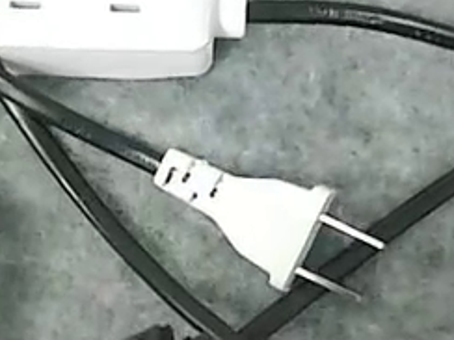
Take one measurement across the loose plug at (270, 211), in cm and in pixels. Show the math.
Real size ≈ 1.9 cm
Endpoints: (236, 251), (295, 183)
Apparent size = √((295 - 236)² + (251 - 183)²) = 90 px
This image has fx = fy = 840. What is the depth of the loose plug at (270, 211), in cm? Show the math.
Distance = focal length · real size / apparent size = 840 · 1.9 / 90 = 17.7 cm
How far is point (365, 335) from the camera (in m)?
0.187
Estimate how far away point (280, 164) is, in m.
0.195
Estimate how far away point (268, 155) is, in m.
0.195
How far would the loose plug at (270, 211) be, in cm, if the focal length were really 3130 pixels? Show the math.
Distance = focal length · real size / apparent size = 3130 · 1.9 / 90 = 66.1 cm
